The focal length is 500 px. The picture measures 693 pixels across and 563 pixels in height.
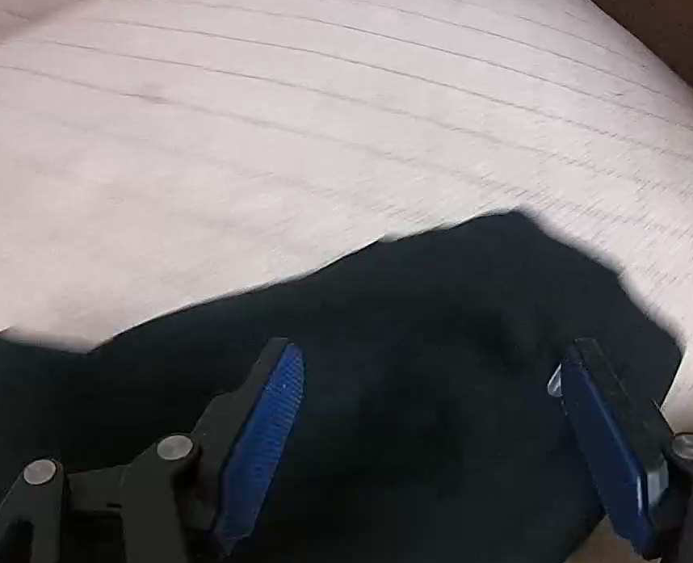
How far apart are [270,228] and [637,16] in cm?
40.9

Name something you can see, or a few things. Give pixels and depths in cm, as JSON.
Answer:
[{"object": "pink quilted sofa seat", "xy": [356, 94], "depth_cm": 29.3}]

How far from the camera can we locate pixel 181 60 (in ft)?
0.993

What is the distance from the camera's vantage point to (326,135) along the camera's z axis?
0.914 ft

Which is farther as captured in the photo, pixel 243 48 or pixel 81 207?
pixel 243 48

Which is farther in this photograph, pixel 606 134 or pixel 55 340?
pixel 606 134

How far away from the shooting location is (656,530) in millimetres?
59

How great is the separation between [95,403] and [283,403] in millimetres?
124

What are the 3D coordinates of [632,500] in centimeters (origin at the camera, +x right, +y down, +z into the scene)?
(4.4, 3.8, 6.6)

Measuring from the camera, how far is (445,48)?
318 millimetres

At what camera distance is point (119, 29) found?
12.66 inches

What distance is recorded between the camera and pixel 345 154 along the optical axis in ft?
0.896

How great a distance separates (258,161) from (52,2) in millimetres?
287

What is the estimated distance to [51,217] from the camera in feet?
0.815

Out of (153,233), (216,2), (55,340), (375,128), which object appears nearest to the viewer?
(55,340)

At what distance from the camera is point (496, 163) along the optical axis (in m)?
0.277

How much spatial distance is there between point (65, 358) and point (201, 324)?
68mm

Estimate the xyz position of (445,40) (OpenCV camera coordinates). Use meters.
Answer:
(0.068, -0.172, 0.322)
